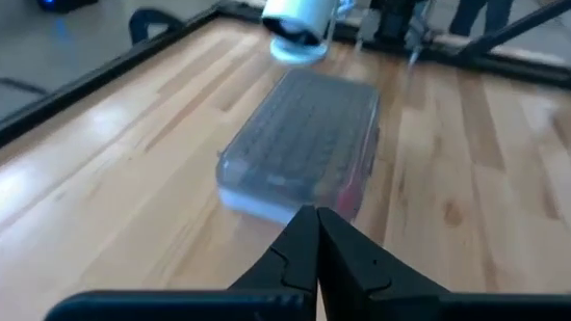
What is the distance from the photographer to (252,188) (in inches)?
11.54

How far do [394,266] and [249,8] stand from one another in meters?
0.78

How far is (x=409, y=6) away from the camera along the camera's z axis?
24.07 inches

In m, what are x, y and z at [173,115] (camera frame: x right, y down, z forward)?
(-0.144, -0.057, 0.436)

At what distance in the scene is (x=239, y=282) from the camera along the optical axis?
0.202ft

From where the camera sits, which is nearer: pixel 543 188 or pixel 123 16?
pixel 543 188

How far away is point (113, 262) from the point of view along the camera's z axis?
0.27 m

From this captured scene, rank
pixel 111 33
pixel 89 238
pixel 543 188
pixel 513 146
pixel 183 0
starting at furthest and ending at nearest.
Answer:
pixel 183 0 → pixel 111 33 → pixel 513 146 → pixel 543 188 → pixel 89 238

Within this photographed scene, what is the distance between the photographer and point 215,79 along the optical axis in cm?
52.1

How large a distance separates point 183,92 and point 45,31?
293.7cm

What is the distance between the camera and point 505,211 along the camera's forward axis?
35.1 cm

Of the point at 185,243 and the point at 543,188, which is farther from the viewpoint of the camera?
the point at 543,188

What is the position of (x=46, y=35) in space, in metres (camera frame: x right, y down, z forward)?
(-1.844, -0.962, 2.613)

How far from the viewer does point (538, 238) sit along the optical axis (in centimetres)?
32.5

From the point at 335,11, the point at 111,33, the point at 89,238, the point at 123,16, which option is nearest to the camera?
the point at 89,238

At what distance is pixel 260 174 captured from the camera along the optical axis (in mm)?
285

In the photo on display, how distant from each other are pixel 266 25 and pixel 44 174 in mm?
401

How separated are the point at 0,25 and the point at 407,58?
331.5cm

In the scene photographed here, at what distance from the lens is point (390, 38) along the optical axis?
0.65 m

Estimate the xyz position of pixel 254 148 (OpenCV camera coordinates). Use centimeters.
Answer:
(-2.8, -1.1, 30.2)

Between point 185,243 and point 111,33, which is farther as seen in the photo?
point 111,33

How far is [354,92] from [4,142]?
0.39 meters

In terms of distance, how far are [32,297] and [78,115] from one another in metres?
0.25
